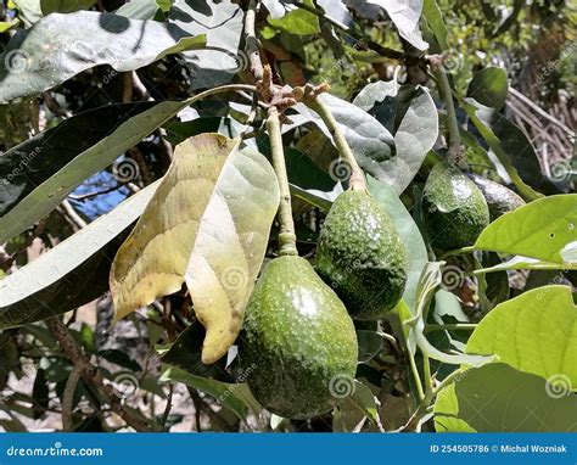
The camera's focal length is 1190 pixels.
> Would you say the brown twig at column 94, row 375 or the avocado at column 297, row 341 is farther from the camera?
the brown twig
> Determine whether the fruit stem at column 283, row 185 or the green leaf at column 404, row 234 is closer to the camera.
the fruit stem
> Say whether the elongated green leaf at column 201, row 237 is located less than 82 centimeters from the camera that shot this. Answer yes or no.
yes
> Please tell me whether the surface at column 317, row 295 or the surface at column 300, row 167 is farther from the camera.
the surface at column 300, row 167
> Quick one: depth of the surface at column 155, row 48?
around 80.0 centimeters
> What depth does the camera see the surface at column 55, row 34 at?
around 78.3 centimeters
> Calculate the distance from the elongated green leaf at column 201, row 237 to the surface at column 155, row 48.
around 19.8 centimeters
